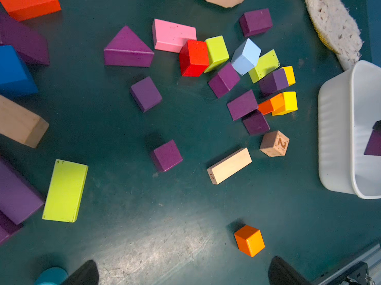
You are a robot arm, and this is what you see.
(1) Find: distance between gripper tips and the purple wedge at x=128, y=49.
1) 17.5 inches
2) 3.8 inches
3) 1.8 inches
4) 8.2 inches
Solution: 4
